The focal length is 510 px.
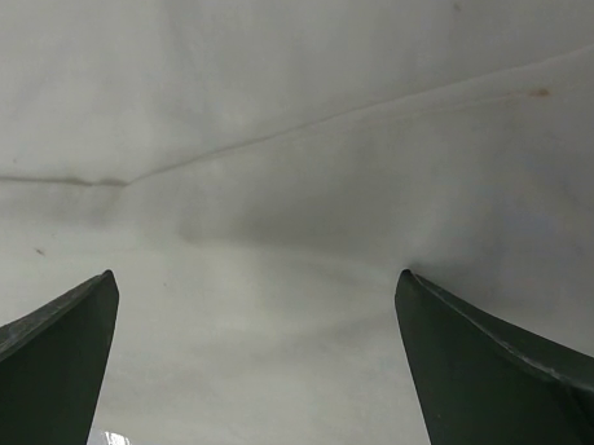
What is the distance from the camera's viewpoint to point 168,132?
17.3 centimetres

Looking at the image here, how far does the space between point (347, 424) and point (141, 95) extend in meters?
0.137

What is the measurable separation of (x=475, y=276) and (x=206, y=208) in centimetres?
9.0

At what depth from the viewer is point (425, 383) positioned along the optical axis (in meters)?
0.132

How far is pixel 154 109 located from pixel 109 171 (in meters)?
0.035

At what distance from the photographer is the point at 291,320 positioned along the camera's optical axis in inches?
6.95

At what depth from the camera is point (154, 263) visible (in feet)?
0.640

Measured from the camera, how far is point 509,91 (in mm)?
128

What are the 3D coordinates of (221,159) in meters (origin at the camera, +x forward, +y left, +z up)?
(0.168, 0.025, 0.021)

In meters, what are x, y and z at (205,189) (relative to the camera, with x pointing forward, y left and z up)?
(0.174, 0.032, 0.011)

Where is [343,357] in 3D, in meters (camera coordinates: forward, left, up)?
(0.173, -0.016, -0.046)

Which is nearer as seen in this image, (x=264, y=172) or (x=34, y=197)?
(x=264, y=172)

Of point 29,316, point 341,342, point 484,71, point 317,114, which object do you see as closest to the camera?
point 29,316

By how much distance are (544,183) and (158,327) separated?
15.1cm

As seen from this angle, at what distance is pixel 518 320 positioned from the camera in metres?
0.145

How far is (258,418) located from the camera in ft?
0.652

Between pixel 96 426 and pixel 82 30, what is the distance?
187mm

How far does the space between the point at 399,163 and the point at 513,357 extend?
69mm

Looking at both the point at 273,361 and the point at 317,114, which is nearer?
the point at 317,114

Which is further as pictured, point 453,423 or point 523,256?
point 523,256

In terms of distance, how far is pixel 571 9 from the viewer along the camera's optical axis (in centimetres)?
11.8

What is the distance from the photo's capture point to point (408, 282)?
0.146 m

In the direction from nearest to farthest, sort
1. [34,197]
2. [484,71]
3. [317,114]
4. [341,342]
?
1. [484,71]
2. [317,114]
3. [341,342]
4. [34,197]
